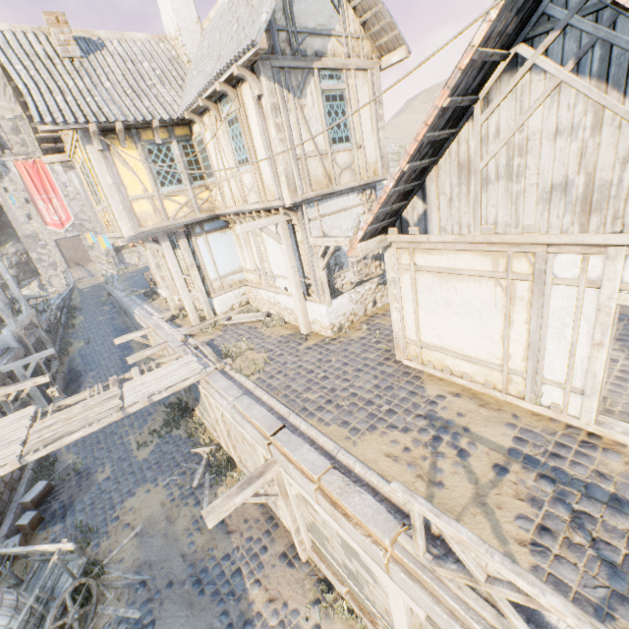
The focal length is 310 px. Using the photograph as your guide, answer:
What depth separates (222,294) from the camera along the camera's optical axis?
12.7 metres

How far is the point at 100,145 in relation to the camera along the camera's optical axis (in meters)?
8.89

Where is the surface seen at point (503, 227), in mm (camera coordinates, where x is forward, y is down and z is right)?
(4699, -1300, 2827)

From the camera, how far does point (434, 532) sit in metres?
4.07

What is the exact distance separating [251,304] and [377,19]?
9.86 meters

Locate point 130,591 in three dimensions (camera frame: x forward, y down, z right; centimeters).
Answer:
(729, 641, -427)

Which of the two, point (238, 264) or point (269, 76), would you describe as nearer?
point (269, 76)

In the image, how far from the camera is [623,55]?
320cm

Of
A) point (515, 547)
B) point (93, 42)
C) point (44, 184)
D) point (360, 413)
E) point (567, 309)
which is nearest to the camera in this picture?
point (515, 547)

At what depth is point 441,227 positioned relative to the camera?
5438mm

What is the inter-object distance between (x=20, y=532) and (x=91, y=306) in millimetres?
19464

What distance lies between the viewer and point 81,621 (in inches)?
273

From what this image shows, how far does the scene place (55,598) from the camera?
6.30m

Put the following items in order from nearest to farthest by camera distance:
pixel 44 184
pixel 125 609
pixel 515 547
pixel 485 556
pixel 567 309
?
1. pixel 485 556
2. pixel 515 547
3. pixel 567 309
4. pixel 125 609
5. pixel 44 184

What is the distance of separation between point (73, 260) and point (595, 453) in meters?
54.8

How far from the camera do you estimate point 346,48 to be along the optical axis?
826 cm

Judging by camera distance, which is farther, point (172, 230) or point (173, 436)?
point (173, 436)

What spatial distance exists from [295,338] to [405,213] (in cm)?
543

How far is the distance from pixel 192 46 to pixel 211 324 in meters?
9.76

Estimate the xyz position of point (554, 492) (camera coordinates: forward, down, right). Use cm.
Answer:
(423, 240, 324)

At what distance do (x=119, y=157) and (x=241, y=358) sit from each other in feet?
22.8

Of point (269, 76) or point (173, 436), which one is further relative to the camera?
point (173, 436)

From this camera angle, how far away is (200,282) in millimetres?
12031
